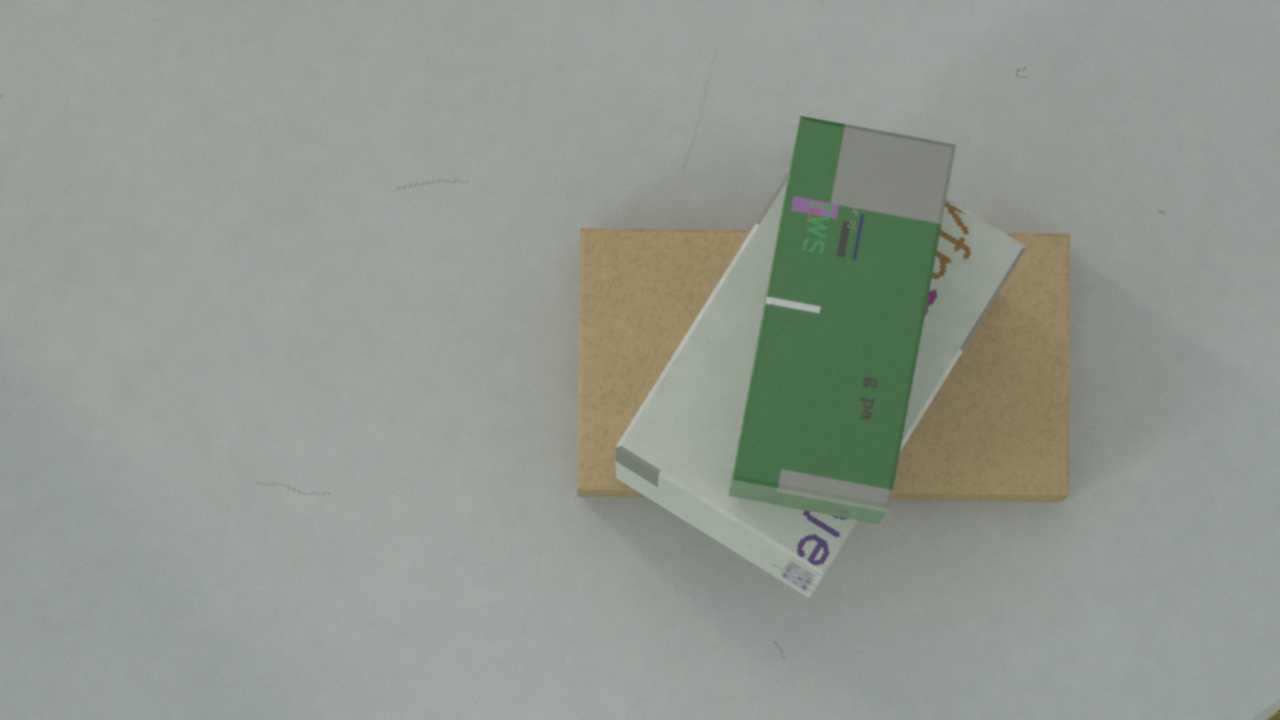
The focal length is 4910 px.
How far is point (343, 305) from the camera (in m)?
1.044
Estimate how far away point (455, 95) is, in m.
1.049
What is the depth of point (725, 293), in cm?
95.1
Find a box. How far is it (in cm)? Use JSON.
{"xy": [842, 320], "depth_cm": 91.0}
